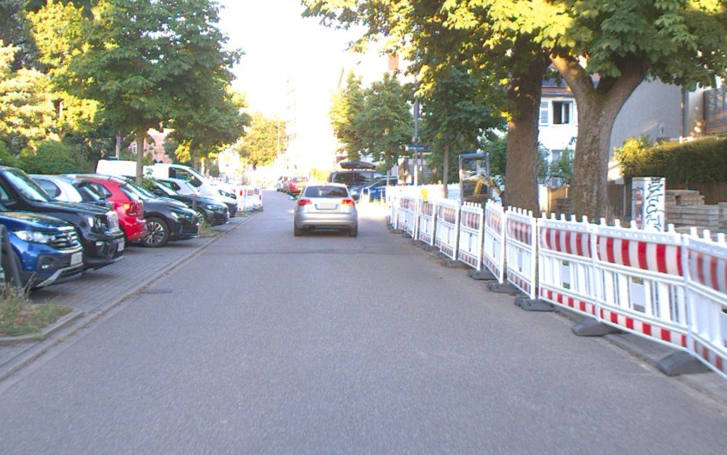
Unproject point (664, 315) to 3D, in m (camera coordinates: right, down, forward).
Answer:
(2.75, 0.77, 9.25)

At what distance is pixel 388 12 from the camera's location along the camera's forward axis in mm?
25244

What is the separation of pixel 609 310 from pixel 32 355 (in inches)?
222

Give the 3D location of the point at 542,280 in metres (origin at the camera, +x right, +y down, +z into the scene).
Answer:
(2.25, 0.63, 12.81)

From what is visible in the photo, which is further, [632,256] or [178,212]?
[178,212]

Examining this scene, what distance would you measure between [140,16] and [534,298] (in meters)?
18.3

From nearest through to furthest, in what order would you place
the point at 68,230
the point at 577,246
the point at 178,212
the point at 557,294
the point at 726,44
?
1. the point at 577,246
2. the point at 557,294
3. the point at 68,230
4. the point at 726,44
5. the point at 178,212

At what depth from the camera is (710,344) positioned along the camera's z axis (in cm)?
827

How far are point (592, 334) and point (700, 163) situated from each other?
17338 mm

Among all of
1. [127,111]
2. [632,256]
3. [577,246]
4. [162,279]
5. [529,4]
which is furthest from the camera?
[127,111]

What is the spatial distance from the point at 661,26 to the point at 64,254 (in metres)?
11.5

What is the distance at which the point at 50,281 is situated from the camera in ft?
41.5

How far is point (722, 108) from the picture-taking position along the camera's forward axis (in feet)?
103

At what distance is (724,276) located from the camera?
301 inches

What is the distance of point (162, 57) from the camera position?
94.9ft

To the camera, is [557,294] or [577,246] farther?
[557,294]

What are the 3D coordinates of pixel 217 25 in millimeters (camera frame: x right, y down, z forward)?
(-3939, -5176, 27328)

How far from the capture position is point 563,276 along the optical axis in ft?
40.2

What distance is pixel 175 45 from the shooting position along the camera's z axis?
27.1 meters

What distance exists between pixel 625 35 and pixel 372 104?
133ft

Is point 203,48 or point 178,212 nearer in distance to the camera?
point 178,212

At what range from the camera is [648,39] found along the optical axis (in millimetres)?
17570

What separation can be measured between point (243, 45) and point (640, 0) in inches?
586
